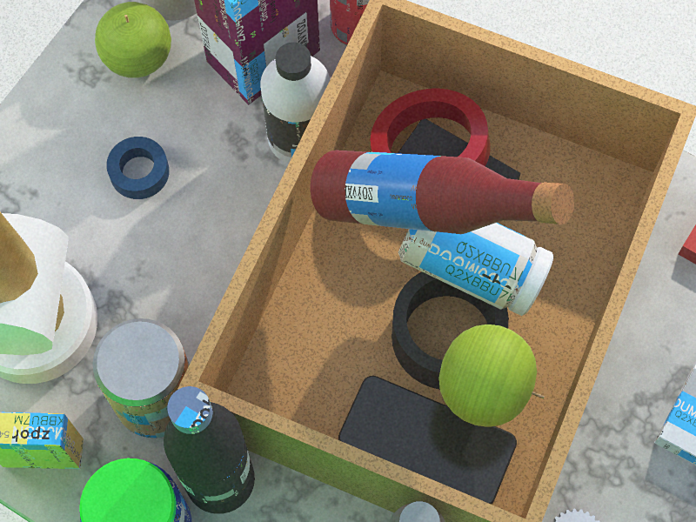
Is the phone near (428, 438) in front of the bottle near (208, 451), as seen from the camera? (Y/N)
N
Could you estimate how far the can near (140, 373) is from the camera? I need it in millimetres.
1092 mm
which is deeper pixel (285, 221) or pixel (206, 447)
pixel (285, 221)
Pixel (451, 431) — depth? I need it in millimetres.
1174 mm
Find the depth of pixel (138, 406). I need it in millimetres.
1087 mm
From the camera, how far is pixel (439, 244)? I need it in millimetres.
1121 mm
